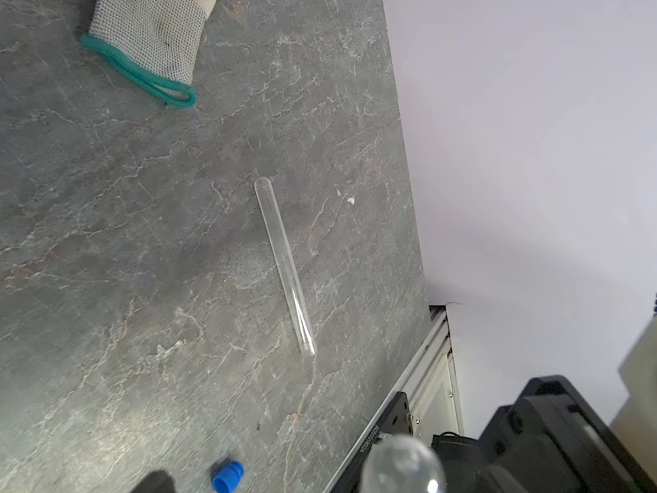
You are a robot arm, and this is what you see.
The distance between the lens and the spot at (x=429, y=245) is 0.663m.
The spot at (x=539, y=119) lies at roughly 0.547m from the camera.
The spot at (x=539, y=119) lies at a distance from the spot at (x=429, y=245) of about 0.225m.
Between the spot at (x=382, y=76) and the spot at (x=370, y=418), the more distant from the lens is the spot at (x=382, y=76).
The spot at (x=298, y=440) has a depth from the camera of 0.342m.
